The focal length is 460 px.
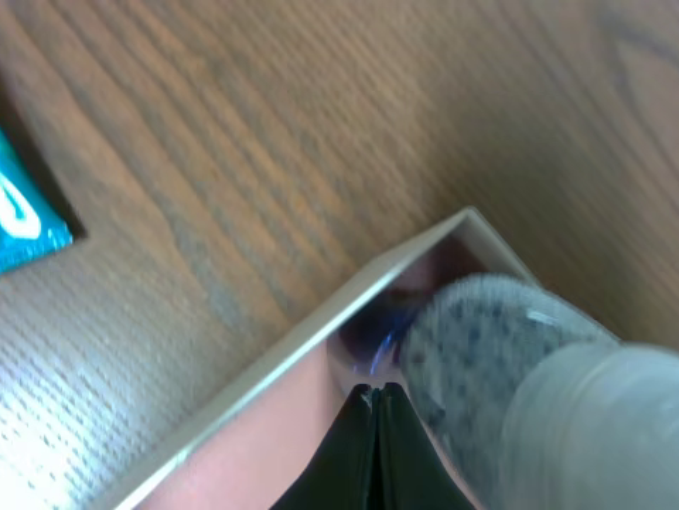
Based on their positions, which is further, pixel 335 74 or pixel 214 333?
pixel 335 74

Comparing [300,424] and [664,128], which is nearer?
[300,424]

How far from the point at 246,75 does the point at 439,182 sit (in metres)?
0.10

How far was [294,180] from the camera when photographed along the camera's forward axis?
19.5 centimetres

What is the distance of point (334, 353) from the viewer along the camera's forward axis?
181mm

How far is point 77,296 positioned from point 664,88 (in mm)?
304

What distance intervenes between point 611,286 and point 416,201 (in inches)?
4.26

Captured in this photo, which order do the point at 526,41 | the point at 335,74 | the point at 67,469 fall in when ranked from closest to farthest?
the point at 67,469, the point at 335,74, the point at 526,41

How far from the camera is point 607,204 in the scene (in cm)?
22.3

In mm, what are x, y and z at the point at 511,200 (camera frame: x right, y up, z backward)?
(82, 26, -213)

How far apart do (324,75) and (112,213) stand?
0.10 meters

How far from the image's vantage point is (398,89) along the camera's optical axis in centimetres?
21.0

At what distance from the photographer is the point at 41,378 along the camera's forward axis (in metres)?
0.17

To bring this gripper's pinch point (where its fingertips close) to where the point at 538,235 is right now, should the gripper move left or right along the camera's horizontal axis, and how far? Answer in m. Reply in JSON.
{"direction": "right", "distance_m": 0.088}

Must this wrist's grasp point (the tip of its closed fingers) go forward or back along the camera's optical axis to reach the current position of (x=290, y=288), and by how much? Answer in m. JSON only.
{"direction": "forward", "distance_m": 0.093}

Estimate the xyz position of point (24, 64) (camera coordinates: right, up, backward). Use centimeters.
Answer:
(-11.9, 7.2, -18.1)

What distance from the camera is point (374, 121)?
0.673 feet

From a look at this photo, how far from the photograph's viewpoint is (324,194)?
0.20m

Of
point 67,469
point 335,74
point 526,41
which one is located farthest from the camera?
point 526,41

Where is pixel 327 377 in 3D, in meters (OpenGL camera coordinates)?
(-0.004, -0.047, -0.179)

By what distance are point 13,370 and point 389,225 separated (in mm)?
148

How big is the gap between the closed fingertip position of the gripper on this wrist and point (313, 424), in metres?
0.09

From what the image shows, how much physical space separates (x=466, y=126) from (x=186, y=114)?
0.408 feet

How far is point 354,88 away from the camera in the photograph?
0.21 m

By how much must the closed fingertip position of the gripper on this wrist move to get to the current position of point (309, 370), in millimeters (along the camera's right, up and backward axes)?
(-18, -11, -87)

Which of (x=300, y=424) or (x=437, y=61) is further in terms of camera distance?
(x=437, y=61)

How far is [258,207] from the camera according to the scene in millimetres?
190
